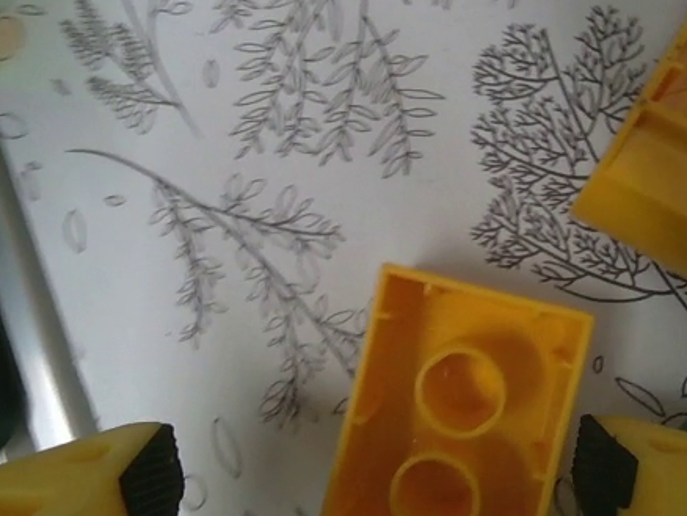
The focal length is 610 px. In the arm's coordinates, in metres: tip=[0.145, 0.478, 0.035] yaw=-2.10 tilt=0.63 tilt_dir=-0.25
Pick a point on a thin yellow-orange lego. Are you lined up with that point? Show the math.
Thin yellow-orange lego: at (436, 504)
Where the gripper would land if lowered vertically: (387, 437)
Gap right in the image ≈ 0.008 m
Gap up in the image ≈ -0.010 m
Image right, in the arm's axes = (cos(yaw), sin(yaw)) = (cos(-2.10), sin(-2.10)) = (-0.505, -0.863)
Image up, in the arm's axes = (-sin(yaw), cos(yaw)) = (0.863, -0.505)
Move = gap right * image right + gap up * image up = 0.008 * (-0.505, -0.863) + (-0.010) * (0.863, -0.505) = (-0.013, -0.002) m
New position = tip + move = (0.145, 0.478) + (-0.013, -0.002) = (0.132, 0.476) m
Length of the move = sqrt((-0.013)^2 + (-0.002)^2) = 0.013 m
Lined up (within 0.02 m)? 0.013 < 0.02, so yes
